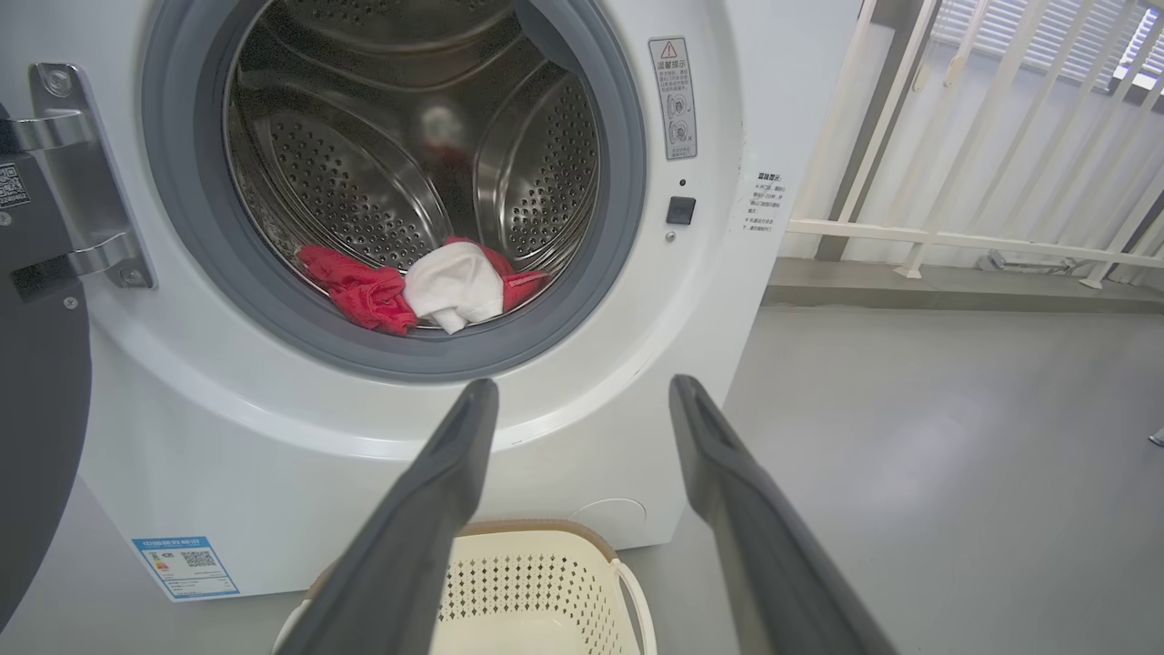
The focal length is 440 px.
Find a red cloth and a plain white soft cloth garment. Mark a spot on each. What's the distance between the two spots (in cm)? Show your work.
Red cloth: pixel (366, 287), depth ~ 39.9 cm
Plain white soft cloth garment: pixel (455, 292), depth ~ 42.9 cm
Gap across the image ~ 7.3 cm
Depth gap = 42.9 - 39.9 = 3.0 cm
Distance = sqrt(gap across the image**2 + depth gap**2) = sqrt(7.3**2 + 3.0**2) = 7.9 cm
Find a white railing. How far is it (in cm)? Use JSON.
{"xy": [1020, 171], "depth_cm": 147.2}
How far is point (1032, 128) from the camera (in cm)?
139.2
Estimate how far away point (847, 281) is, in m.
1.477
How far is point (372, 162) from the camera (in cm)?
60.2
